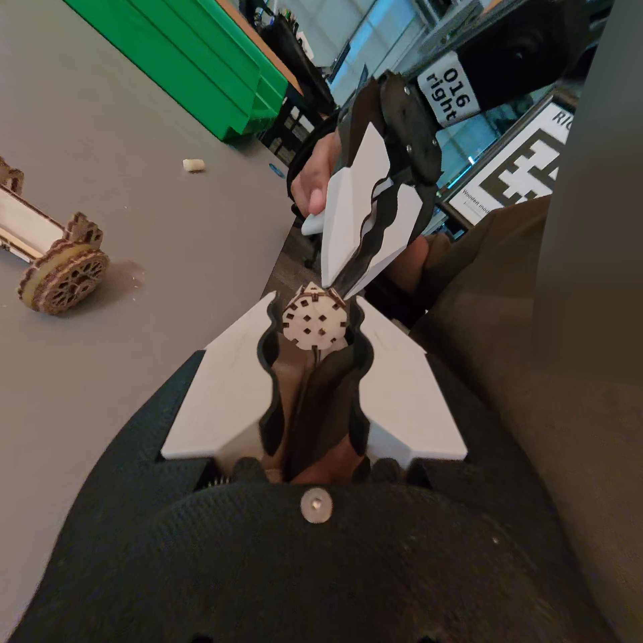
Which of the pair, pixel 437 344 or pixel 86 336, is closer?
pixel 86 336

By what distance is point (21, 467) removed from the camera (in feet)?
0.293

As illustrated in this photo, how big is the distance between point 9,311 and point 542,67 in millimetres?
278

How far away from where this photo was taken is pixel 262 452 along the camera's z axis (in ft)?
0.231

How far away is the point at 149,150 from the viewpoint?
249mm

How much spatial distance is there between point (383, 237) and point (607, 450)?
152 millimetres

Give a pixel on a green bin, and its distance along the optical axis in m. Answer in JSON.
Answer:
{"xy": [195, 59], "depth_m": 0.322}

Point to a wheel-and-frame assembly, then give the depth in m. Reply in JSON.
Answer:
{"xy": [66, 275], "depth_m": 0.106}

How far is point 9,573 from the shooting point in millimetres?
77

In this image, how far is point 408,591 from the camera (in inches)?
1.59

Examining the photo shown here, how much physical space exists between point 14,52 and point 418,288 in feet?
1.516

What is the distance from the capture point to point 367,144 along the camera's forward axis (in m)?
0.154

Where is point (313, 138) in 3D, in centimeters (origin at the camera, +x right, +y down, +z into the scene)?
(-0.6, -14.2, 20.8)

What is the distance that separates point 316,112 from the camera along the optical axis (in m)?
1.352

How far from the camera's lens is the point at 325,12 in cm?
478.5

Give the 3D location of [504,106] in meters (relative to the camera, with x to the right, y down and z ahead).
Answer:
(2.749, -3.227, 4.052)

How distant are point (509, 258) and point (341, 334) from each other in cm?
22.0

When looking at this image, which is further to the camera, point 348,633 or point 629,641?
point 629,641

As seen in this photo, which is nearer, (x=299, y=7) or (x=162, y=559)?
(x=162, y=559)
